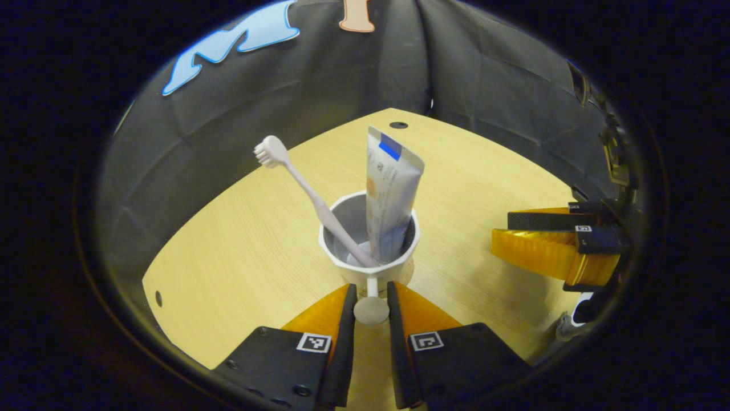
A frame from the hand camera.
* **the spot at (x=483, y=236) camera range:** 29.2 centimetres
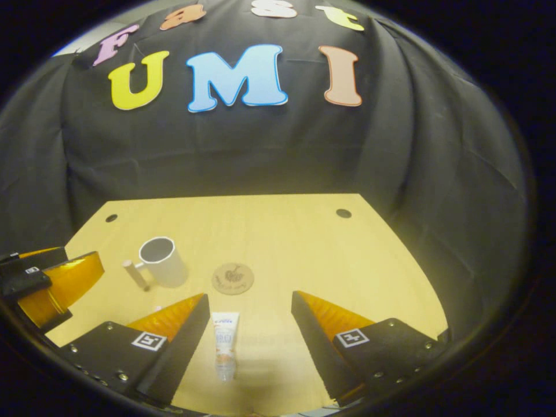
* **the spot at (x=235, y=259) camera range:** 38.4 centimetres
